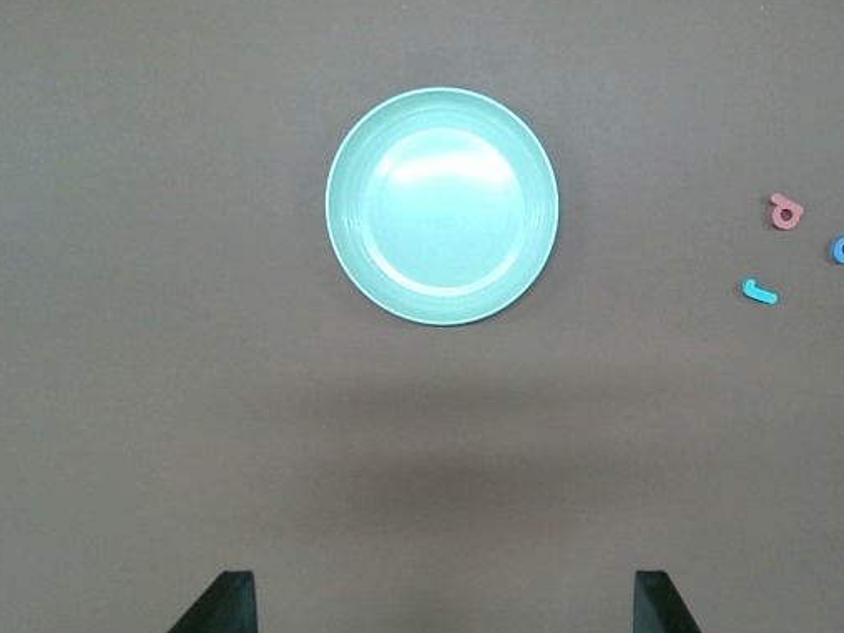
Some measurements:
The move that takes the tool tip to the green plate at 442,195, in its own frame, is 1.1 inches left, 6.1 inches up and 16.2 inches forward.
